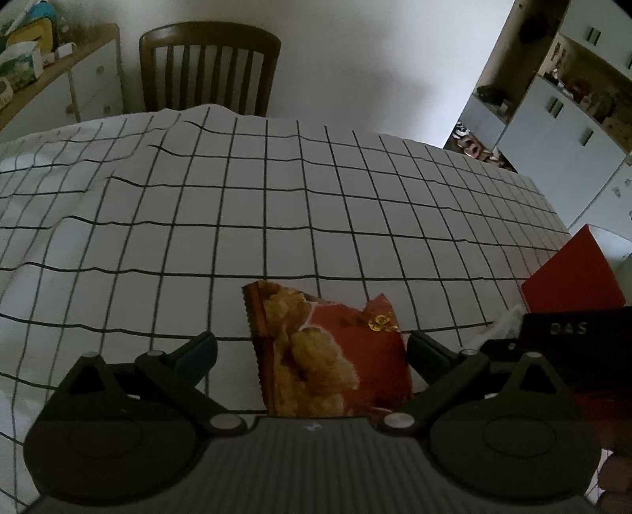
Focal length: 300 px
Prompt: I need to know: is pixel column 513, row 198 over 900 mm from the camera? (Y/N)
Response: N.

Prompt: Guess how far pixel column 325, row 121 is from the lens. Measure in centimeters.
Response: Its depth is about 99.9 cm.

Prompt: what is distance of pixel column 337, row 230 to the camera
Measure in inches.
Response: It's 9.9 in away.

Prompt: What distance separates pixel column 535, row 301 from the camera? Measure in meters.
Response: It's roughly 0.247 m from the lens.

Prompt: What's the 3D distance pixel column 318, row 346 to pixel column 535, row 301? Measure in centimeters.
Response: Looks like 26.9 cm.

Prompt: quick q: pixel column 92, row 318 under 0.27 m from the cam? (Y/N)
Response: Y.

